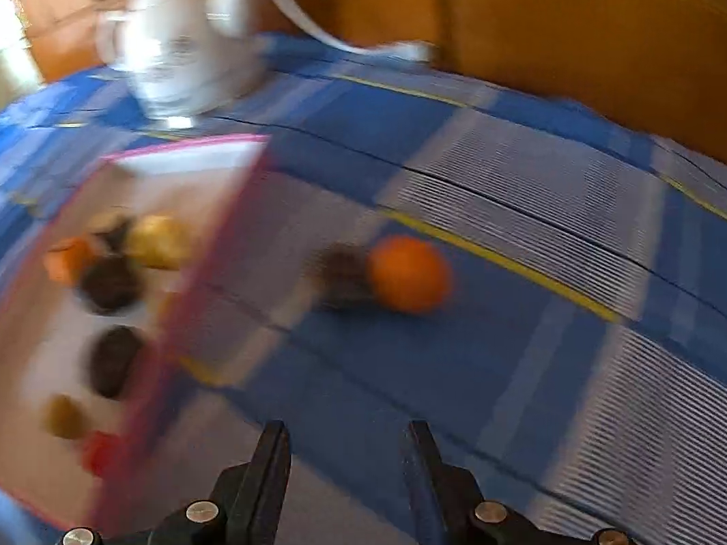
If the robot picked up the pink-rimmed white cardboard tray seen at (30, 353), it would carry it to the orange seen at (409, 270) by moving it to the right in the frame.
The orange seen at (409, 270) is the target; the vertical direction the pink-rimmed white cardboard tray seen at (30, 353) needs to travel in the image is up.
